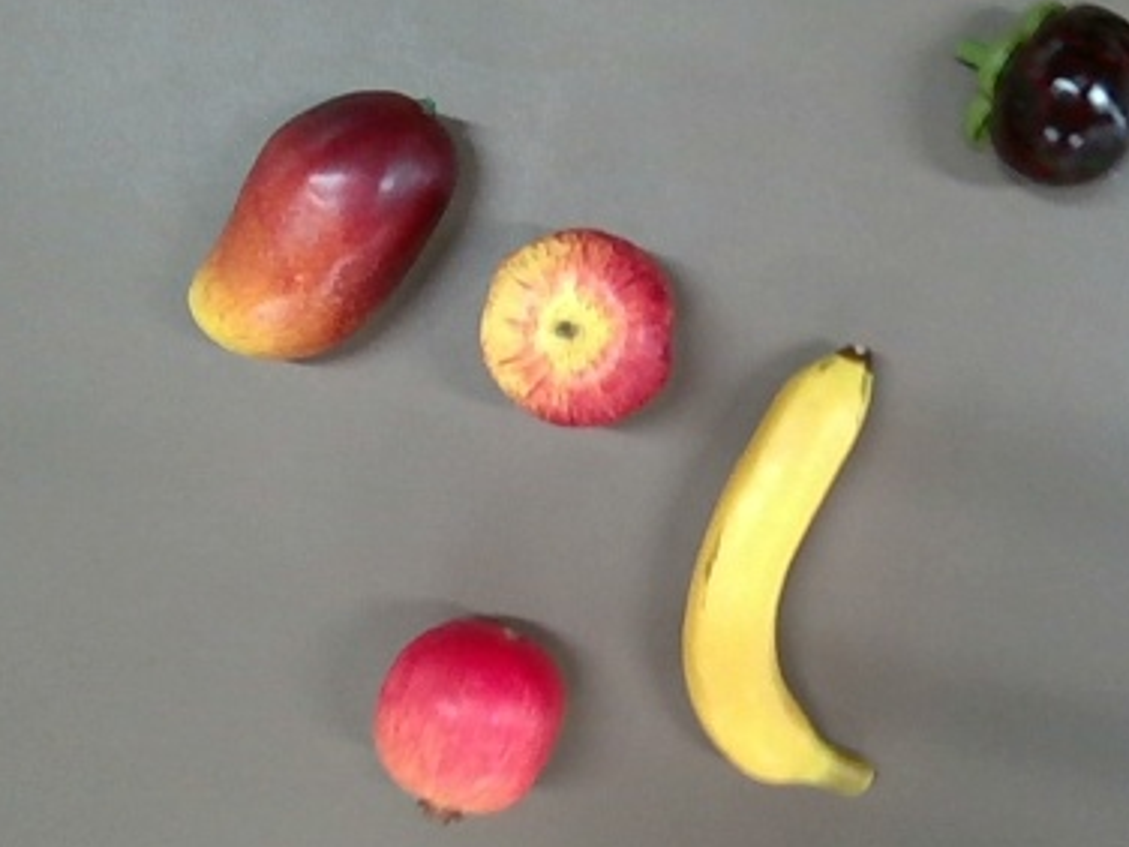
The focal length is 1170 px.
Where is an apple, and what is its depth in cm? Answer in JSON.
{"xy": [578, 313], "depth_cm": 41.8}
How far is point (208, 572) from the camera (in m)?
0.515
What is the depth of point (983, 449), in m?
0.486
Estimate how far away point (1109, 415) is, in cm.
48.0
